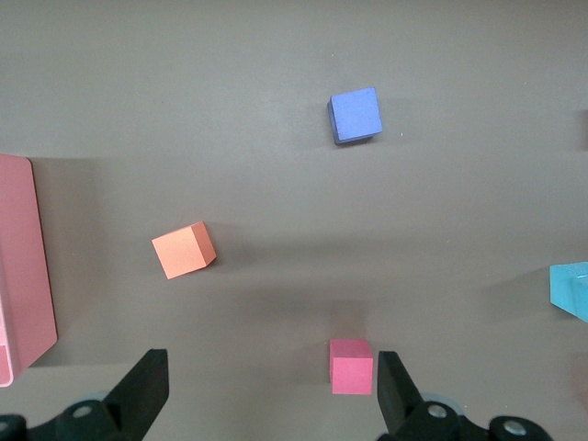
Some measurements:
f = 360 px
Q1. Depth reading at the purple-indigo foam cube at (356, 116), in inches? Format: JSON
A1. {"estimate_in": 18.2}

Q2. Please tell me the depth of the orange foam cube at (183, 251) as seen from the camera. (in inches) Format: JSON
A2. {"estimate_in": 19.4}

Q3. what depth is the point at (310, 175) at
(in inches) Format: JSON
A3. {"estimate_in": 21.1}

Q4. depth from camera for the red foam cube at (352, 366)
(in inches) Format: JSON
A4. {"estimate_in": 20.3}

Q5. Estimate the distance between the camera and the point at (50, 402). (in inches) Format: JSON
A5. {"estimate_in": 23.5}

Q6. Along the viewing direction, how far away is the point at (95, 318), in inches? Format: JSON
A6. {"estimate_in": 22.6}

